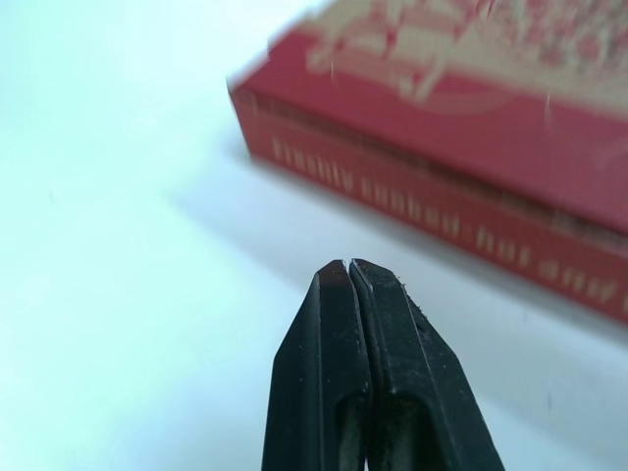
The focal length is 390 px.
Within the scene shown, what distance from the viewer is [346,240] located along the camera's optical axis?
0.17 metres

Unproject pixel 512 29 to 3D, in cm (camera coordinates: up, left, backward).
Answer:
(8.4, -8.1, -15.7)

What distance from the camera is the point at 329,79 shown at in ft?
0.51

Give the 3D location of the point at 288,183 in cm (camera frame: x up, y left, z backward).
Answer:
(2.6, 1.4, -19.6)

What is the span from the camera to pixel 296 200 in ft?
0.62

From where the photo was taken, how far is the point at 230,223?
186mm

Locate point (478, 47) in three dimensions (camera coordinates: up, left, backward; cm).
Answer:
(7.6, -6.6, -15.4)

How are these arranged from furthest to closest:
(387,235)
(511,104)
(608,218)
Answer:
1. (387,235)
2. (511,104)
3. (608,218)

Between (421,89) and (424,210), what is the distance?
0.05m

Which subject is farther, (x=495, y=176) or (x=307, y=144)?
(x=307, y=144)

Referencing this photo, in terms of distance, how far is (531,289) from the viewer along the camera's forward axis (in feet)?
0.49

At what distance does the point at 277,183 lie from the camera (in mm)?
197

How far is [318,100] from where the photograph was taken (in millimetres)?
150

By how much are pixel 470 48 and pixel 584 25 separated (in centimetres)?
4.5

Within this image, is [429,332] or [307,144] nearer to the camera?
[429,332]

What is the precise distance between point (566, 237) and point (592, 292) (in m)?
0.03

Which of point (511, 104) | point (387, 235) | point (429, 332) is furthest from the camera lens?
point (387, 235)

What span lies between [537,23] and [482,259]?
10.1cm

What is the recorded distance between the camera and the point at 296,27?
7.30 inches

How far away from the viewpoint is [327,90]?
6.00 inches

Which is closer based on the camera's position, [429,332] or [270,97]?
[429,332]

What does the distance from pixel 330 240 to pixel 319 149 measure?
0.04 meters
